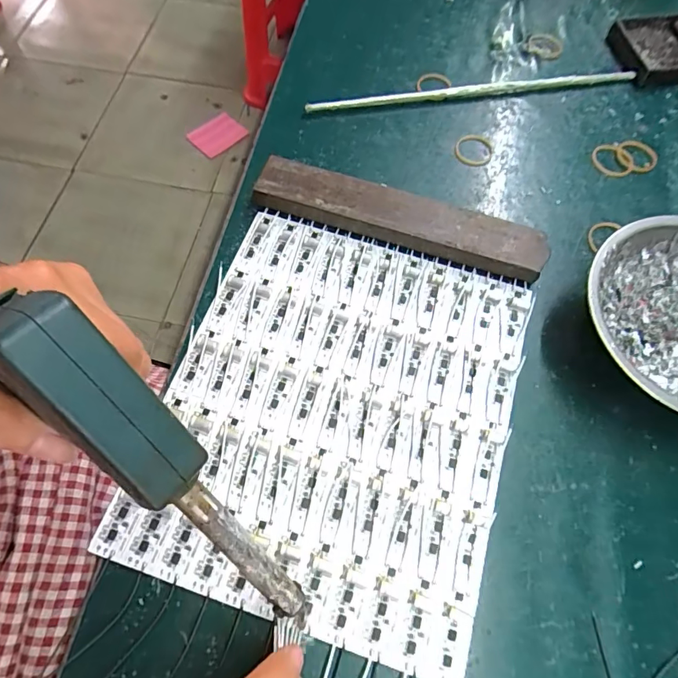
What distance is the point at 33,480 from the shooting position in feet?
0.999

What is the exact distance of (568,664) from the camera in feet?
0.724

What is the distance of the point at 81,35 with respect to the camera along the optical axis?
5.103 feet

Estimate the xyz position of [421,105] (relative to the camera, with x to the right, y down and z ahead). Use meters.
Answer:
(0.066, -0.188, 0.363)

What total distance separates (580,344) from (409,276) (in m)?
0.118

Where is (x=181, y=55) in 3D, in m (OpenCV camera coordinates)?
(-0.481, -0.863, 1.374)

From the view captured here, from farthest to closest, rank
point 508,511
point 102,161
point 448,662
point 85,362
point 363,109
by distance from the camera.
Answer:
point 102,161, point 363,109, point 508,511, point 448,662, point 85,362

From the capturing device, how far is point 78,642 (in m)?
0.216

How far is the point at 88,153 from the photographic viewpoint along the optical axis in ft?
4.178

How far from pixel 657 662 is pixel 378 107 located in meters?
0.393

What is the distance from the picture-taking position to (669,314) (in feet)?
0.940

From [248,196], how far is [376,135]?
11.3 centimetres

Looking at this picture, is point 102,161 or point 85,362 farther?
point 102,161

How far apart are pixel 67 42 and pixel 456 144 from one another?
6.050ft

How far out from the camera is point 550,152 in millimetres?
344

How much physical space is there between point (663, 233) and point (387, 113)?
0.707 feet

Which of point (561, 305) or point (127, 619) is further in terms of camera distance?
point (561, 305)

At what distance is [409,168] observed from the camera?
0.341 metres

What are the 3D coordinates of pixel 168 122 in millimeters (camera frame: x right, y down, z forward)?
(-489, -623, 1299)

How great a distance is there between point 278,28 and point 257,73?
20.7cm

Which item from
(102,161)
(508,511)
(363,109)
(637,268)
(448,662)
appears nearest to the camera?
(448,662)

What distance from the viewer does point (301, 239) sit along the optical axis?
312mm

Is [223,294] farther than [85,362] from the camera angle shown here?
Yes
